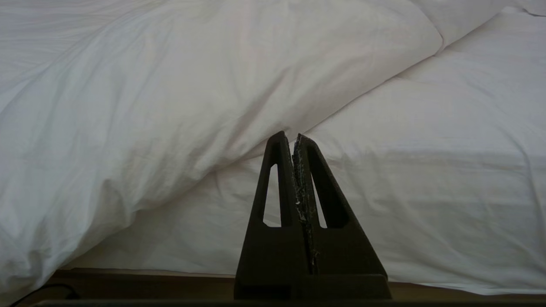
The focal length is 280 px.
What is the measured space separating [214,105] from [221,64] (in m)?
0.054

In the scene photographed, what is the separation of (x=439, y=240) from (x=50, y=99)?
50.2 centimetres

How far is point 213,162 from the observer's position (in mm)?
302

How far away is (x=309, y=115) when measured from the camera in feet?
1.054

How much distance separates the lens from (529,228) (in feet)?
1.105

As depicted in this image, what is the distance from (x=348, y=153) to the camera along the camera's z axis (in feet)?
1.067

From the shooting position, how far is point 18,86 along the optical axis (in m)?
0.350

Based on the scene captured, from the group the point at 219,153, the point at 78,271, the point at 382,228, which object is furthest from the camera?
the point at 78,271

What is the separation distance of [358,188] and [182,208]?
22.5cm

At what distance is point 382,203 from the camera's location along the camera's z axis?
13.44 inches

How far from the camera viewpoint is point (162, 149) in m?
0.285

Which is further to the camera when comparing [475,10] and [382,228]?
[475,10]

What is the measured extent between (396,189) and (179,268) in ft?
1.117

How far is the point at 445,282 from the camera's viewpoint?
1.344ft

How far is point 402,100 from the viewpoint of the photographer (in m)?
0.361

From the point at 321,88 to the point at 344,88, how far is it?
0.110 feet

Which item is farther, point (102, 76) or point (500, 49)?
point (500, 49)

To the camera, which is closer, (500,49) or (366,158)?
(366,158)

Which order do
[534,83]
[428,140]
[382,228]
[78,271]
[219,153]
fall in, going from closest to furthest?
[219,153]
[428,140]
[382,228]
[534,83]
[78,271]

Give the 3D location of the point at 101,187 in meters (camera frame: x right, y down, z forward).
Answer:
(-0.174, 0.035, 0.282)

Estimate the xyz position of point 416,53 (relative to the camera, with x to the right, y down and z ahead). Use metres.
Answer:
(0.205, -0.143, 0.398)

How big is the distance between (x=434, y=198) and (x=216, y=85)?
286 mm

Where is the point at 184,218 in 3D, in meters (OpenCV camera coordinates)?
(-0.120, 0.088, 0.378)
